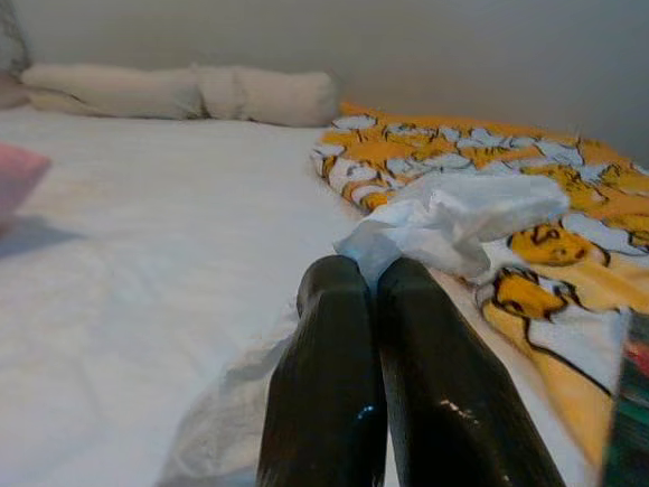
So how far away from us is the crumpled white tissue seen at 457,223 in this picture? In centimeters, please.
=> about 10.3 cm
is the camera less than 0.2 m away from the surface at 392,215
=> yes
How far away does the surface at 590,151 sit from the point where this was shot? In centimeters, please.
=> about 94.2 cm
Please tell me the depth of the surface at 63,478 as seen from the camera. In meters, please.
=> about 0.265 m
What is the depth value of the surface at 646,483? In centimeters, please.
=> about 25.0 cm
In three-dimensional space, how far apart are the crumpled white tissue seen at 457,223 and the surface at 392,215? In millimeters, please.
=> about 15 mm
